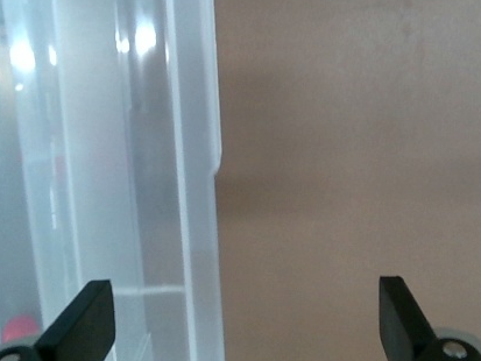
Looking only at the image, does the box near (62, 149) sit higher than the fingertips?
Yes
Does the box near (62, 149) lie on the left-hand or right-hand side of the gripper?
Left
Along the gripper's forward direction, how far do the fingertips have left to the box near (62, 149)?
15.2 centimeters
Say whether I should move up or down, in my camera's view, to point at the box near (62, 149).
Up
